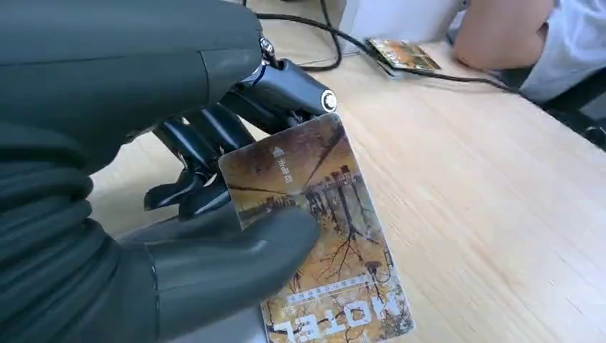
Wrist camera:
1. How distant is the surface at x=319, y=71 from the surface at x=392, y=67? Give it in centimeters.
Around 7.6 centimeters.
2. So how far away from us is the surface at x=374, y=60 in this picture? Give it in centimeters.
Around 32.7 centimeters.
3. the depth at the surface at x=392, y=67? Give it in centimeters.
Around 30.6 centimeters.
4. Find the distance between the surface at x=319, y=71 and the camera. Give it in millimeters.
Around 292 millimeters.
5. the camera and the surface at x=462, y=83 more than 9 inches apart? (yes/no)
Yes.
